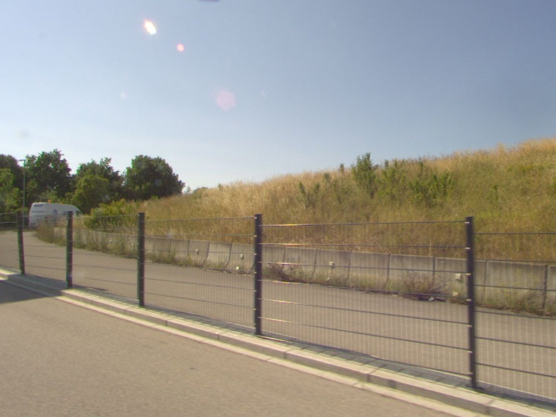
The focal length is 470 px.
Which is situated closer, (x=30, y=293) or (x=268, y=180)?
(x=30, y=293)

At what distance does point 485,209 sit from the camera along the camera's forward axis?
573 inches

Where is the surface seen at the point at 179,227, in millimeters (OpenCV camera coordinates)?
(-4516, 827, 22528)

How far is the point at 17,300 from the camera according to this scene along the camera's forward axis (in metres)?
8.10

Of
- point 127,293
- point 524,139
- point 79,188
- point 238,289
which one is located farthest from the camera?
point 79,188

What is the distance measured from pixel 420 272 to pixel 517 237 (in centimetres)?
445

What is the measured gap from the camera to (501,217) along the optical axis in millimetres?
13696

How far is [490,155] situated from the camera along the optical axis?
21037 mm

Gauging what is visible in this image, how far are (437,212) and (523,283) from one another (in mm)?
7992

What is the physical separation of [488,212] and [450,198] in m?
1.74

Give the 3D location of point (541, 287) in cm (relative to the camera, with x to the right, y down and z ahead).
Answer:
(435, 125, 751)

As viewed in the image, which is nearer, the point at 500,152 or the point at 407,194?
the point at 407,194

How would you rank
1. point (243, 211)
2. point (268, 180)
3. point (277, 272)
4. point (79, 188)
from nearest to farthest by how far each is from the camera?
point (277, 272) < point (243, 211) < point (268, 180) < point (79, 188)

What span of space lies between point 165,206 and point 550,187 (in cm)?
2139

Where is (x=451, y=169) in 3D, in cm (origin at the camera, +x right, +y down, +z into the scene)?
(695, -149, 1850)

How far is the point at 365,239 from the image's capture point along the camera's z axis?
15.1 metres

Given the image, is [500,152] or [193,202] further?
[193,202]

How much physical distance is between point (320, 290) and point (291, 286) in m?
0.76

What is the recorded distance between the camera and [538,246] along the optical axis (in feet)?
36.9

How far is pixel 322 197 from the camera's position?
69.5 ft

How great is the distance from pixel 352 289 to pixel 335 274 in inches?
25.3

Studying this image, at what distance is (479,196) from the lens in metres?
15.4

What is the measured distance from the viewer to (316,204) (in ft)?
63.4
